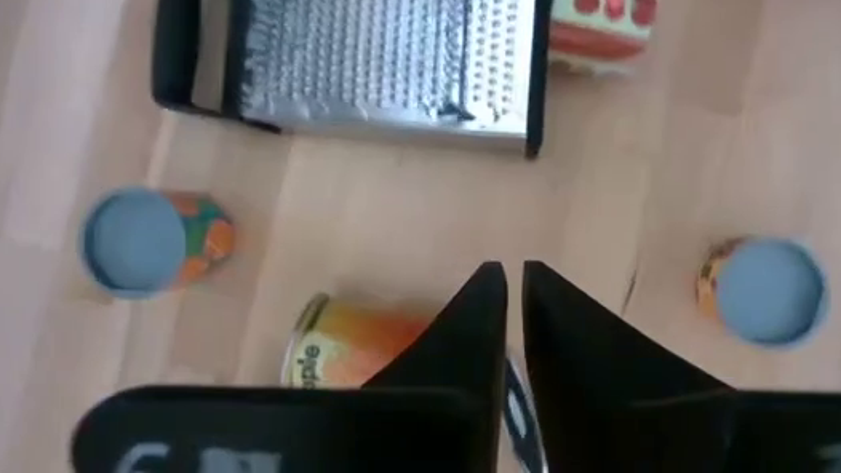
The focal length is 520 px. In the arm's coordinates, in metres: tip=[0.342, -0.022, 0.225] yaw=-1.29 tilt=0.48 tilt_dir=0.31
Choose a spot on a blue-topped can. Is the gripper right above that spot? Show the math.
Blue-topped can: at (147, 237)
Spot straight below the gripper: (486, 266)
Offset right in the picture ≈ -0.193 m
Offset up in the picture ≈ 0.017 m
Picture right, in the arm's axes = (cos(yaw), sin(yaw)) = (cos(-1.29), sin(-1.29)) = (0.277, -0.961)
Picture up, in the arm's axes = (-sin(yaw), cos(yaw)) = (0.961, 0.277)
Move = offset right * picture right + offset up * picture up = -0.193 * (0.277, -0.961) + 0.017 * (0.961, 0.277) = (-0.037, 0.190) m
Target = tip + move = (0.342, -0.022) + (-0.037, 0.190) = (0.305, 0.168) m
Distance to move = sqrt((-0.037)^2 + 0.190^2) = 0.194 m
Lined up (within 0.02 m)? 0.194 >= 0.02, so no
